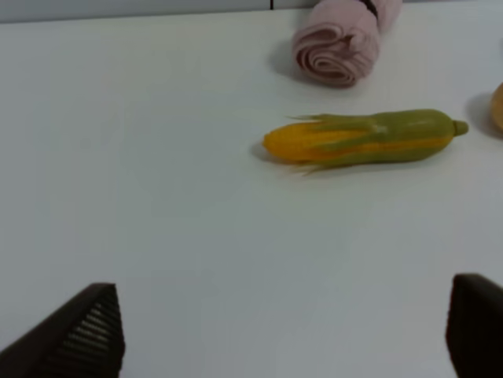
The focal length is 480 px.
Q1. Which side of centre would the corn cob appear on in a copy of this photo wrongly mirrored left-to-right once, left or right?
A1. Left.

Q2. A hand reaching in from which edge of the photo is less likely to knock the pink rolled towel at (338, 47), right or left?
A2. Left.

